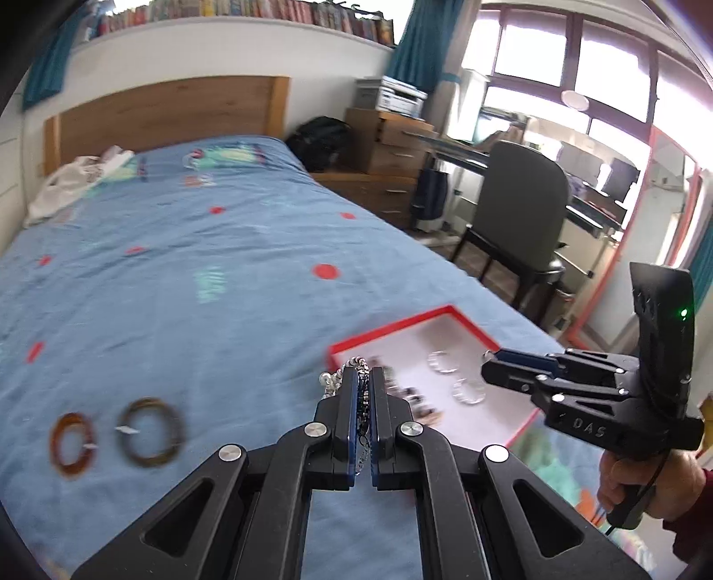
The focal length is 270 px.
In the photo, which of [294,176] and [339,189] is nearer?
[294,176]

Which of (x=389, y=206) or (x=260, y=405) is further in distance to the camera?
(x=389, y=206)

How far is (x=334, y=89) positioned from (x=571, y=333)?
2.151 meters

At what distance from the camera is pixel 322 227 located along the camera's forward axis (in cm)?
62.3

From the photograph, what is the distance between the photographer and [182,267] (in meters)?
0.405

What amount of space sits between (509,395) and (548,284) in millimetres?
1165

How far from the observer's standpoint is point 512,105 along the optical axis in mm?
1357

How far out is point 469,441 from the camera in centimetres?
26.5

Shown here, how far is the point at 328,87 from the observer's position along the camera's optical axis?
136.8 cm

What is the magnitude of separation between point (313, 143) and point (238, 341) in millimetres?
1412

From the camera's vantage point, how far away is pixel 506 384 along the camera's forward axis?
163 millimetres

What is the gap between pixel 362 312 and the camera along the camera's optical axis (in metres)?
0.402

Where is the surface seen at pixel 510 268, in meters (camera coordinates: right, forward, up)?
(0.597, 0.981, 0.144)

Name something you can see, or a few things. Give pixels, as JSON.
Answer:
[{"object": "amber bangle", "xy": [71, 444]}, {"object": "darker brown bangle", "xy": [149, 432]}]

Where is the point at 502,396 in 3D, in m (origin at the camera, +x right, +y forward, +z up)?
(0.186, 0.315, -0.122)

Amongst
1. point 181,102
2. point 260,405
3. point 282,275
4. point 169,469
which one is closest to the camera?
point 169,469

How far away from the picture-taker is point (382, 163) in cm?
156.7

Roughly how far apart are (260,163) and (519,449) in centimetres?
126.4
